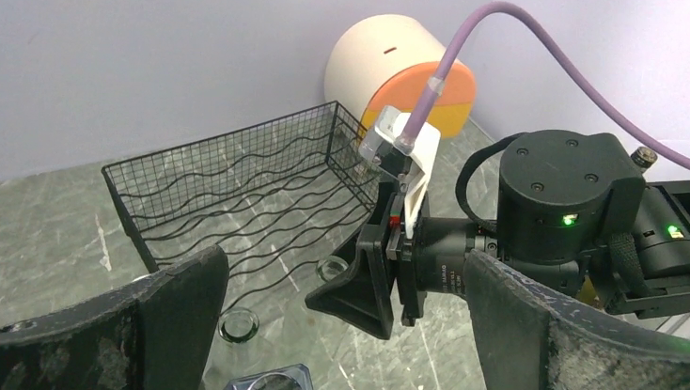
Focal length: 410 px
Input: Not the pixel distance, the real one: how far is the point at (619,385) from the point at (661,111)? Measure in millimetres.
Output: 845
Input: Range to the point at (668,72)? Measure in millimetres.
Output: 675
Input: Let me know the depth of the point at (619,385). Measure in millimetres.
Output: 61
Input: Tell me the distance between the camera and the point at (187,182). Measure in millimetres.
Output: 711
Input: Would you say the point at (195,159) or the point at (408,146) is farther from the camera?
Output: point at (195,159)
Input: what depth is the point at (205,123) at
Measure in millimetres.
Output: 767
